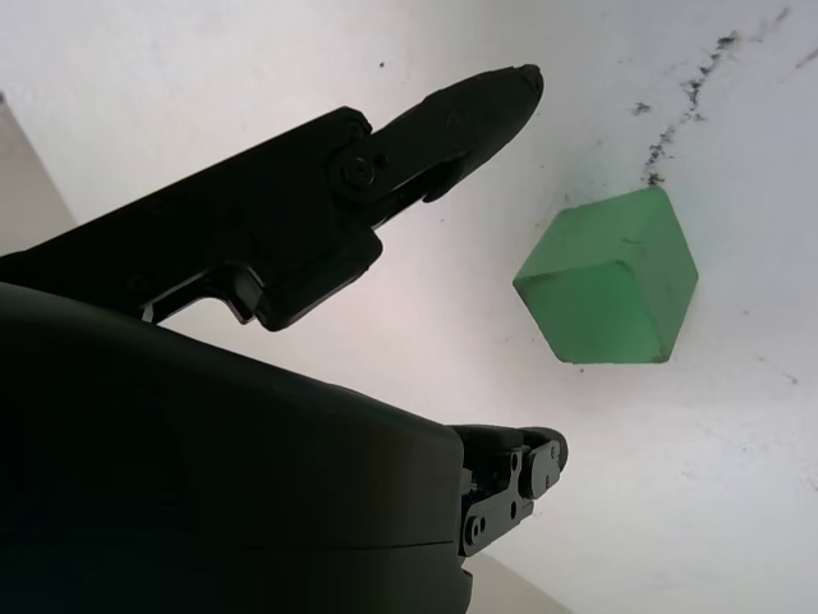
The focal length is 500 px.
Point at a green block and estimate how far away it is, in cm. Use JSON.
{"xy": [610, 278], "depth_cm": 17.2}
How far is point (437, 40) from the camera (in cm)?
20.2
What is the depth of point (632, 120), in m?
0.181
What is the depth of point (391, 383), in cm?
44.7
